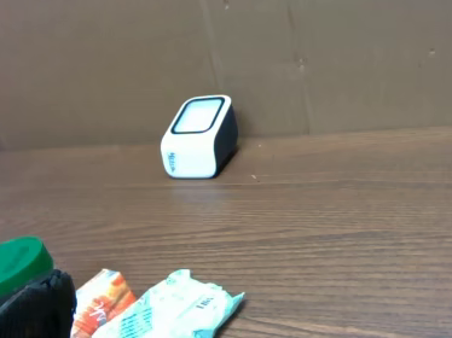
Input: If a finger tracing straight across the picture must touch the packet located at (161,332) before the green-lidded jar, does it start from the right or left?
(A) right
(B) left
Output: (A)
Input: Turn this photo upside down. Is the gripper then to the right or left of the green-lidded jar?
(A) left
(B) right
Output: (A)
